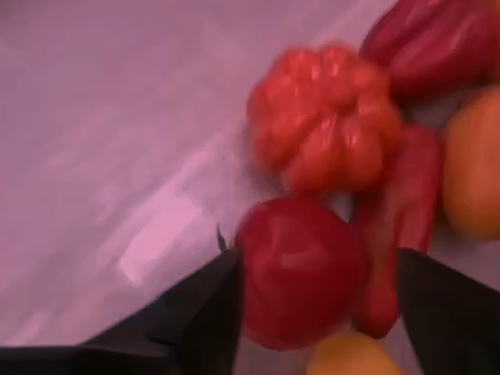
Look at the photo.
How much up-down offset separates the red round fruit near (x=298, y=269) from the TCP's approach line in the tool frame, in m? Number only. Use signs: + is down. +0.025
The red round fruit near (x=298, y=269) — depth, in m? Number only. 0.159
